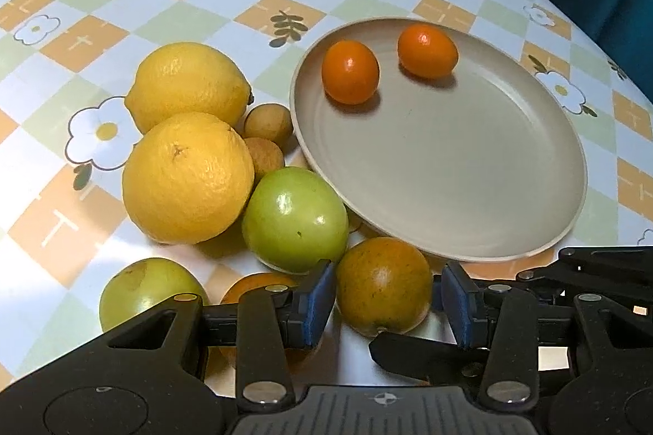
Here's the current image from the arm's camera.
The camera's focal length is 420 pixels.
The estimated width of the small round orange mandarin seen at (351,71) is 0.03 m.
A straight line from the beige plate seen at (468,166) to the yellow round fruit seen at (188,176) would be 0.17 m long.
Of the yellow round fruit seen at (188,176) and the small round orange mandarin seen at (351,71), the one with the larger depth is the small round orange mandarin.
